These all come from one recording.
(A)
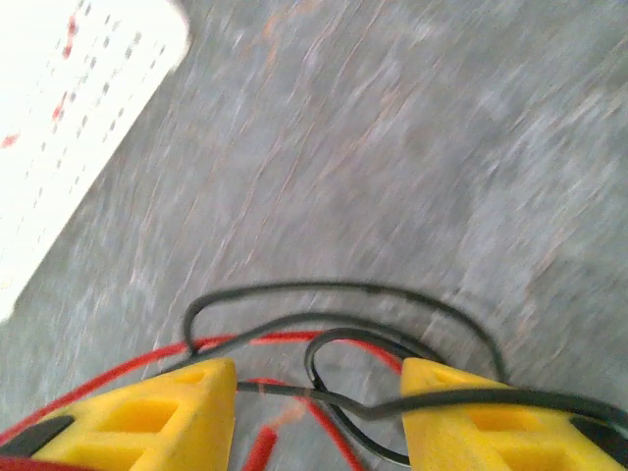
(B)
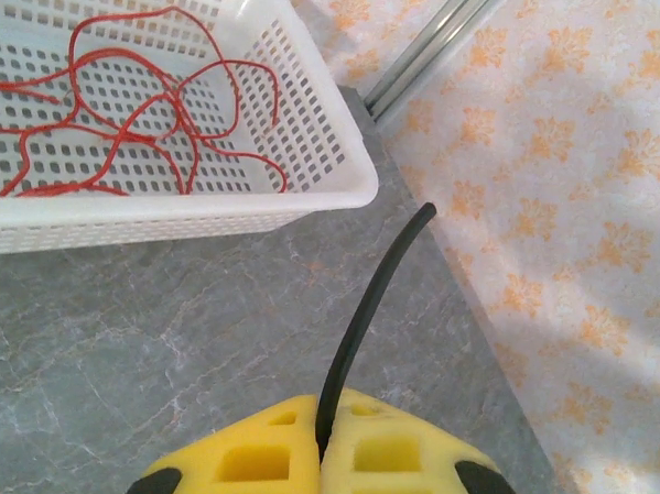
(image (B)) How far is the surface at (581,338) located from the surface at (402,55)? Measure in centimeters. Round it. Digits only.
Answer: 43
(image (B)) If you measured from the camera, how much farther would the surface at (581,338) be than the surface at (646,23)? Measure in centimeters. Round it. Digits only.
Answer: 7
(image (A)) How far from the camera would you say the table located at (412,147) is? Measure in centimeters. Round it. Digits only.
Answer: 14
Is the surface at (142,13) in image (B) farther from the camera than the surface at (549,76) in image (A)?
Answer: yes
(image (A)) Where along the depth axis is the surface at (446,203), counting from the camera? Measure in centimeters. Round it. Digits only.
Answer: 13
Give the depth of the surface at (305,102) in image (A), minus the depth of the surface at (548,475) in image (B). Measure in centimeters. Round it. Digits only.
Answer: -28
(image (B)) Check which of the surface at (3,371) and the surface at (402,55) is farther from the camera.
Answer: surface at (402,55)
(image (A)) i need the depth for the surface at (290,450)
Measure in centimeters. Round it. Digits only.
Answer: 15
